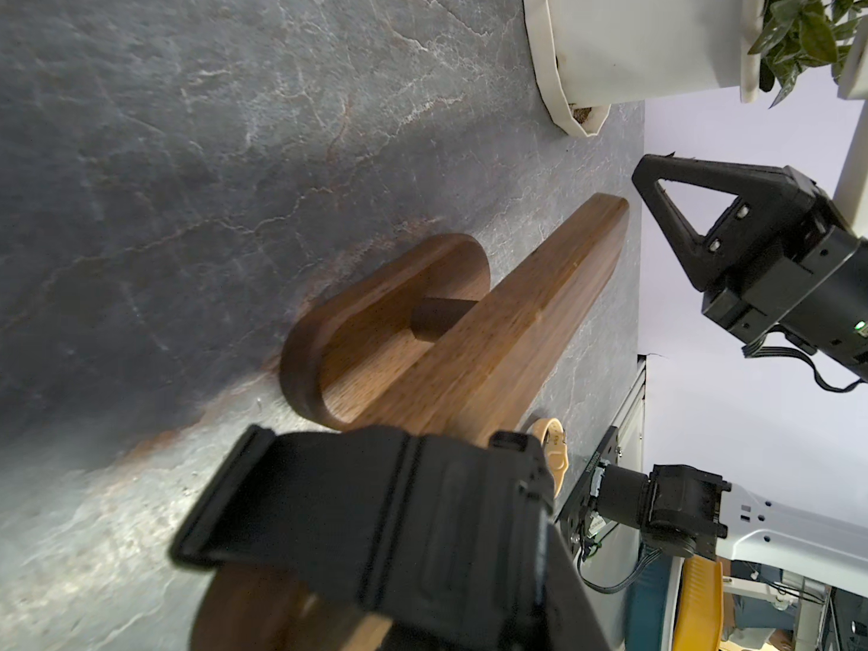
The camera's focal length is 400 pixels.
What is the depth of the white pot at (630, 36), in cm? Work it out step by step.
Actual size ≈ 13.7 cm
Opposite edges: (531, 54), (746, 54)
Size in pixels = 746 − 531 = 215 px
Depth = focal length × actual size / size in pixels = 400 × 13.7 / 215 = 25.5 cm
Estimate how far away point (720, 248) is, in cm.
20.5
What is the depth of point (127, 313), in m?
0.12
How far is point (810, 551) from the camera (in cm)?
37.3
